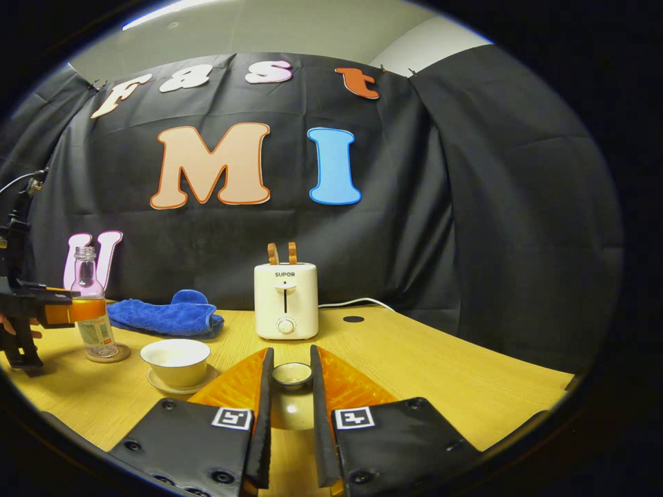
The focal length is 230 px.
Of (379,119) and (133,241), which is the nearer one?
(133,241)

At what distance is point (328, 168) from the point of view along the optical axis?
65.9 cm

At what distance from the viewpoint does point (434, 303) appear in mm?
736

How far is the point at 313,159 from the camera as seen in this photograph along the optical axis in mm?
649

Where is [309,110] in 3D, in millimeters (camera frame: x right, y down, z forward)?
(-55, -553, 638)

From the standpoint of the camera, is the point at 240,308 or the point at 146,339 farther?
the point at 240,308

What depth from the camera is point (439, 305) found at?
0.732m

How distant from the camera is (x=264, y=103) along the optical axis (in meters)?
0.592

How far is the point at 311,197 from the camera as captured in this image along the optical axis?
0.655m

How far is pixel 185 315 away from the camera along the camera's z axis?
386mm

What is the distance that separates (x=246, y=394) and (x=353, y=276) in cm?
62.7

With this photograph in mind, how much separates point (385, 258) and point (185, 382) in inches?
25.56

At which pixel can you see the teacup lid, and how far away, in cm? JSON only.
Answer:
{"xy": [291, 373], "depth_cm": 11.6}

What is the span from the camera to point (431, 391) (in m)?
0.203

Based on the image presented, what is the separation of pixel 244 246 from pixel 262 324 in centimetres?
30.8

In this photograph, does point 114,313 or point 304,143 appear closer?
point 114,313

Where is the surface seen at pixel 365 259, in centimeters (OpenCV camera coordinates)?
(10.9, 4.0, 69.6)

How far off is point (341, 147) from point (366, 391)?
73.9 centimetres
